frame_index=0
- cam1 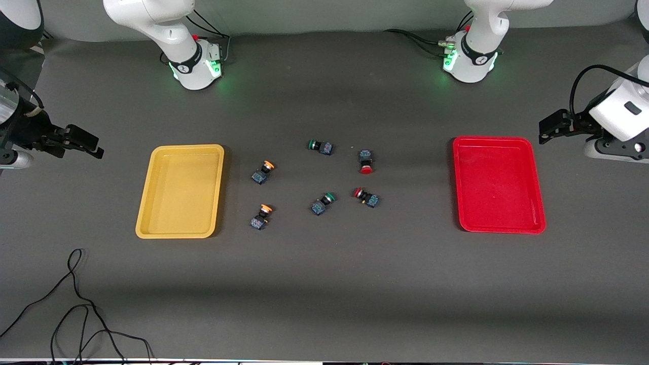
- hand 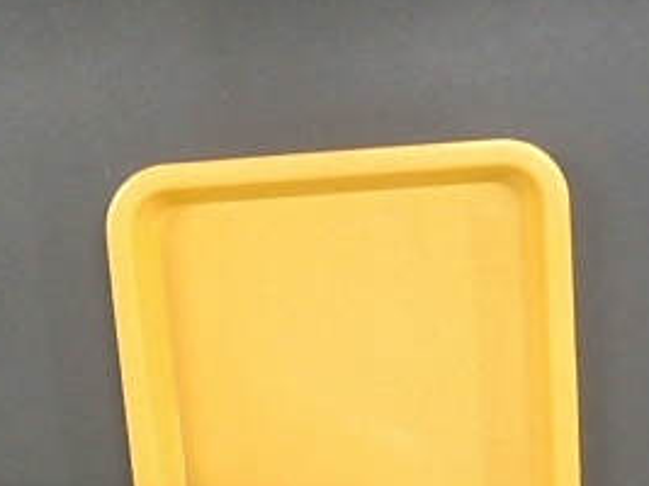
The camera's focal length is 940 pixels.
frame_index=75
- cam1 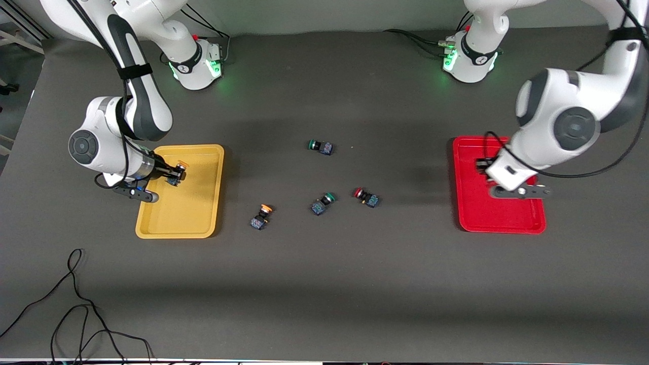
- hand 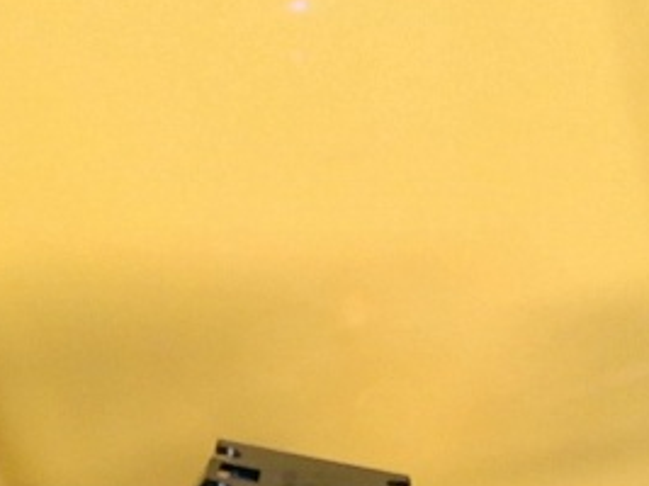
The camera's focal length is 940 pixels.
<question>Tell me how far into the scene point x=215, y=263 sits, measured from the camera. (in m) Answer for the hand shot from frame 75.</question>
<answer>0.238</answer>
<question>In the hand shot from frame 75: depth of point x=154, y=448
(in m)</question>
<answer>0.251</answer>
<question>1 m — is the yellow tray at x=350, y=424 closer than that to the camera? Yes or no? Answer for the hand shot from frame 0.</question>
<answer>Yes.</answer>
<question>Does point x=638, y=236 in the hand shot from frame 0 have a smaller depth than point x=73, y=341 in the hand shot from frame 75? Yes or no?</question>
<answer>No.</answer>
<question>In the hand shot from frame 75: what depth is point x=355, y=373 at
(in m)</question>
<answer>0.246</answer>
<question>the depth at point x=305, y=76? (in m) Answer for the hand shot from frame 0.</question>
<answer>0.568</answer>
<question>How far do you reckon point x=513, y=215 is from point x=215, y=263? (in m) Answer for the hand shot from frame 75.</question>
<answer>0.076</answer>
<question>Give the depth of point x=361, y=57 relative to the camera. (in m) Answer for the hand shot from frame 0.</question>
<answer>0.565</answer>
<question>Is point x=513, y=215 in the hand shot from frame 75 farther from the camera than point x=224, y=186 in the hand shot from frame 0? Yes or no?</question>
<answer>No.</answer>
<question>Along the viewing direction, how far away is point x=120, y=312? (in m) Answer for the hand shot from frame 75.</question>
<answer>0.241</answer>
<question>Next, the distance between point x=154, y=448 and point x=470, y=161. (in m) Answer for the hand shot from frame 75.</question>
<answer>0.112</answer>
